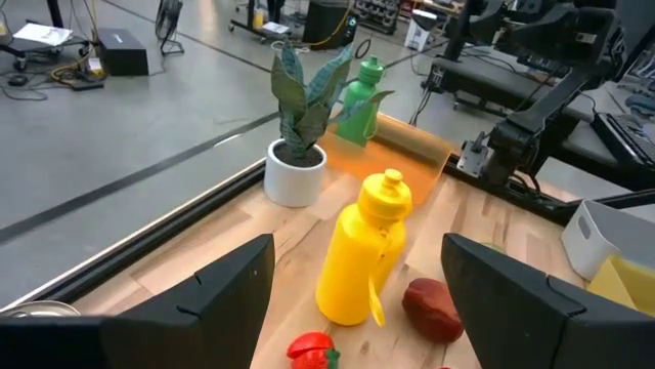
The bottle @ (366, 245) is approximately 6.9 cm in width.
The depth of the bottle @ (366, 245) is 30.8 cm.
